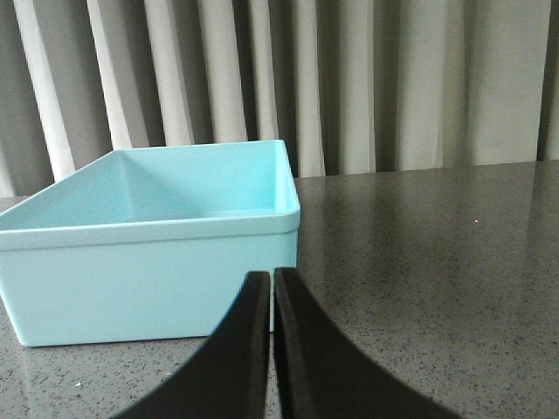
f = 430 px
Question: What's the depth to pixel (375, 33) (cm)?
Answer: 70.1 centimeters

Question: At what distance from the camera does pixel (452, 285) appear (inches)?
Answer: 15.3 inches

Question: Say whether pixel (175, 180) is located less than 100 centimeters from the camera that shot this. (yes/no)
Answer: yes

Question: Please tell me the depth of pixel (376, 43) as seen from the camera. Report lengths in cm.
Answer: 70.9 centimeters

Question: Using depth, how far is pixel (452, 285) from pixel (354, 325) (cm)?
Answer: 11.0 centimeters

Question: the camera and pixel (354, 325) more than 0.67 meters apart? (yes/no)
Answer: no

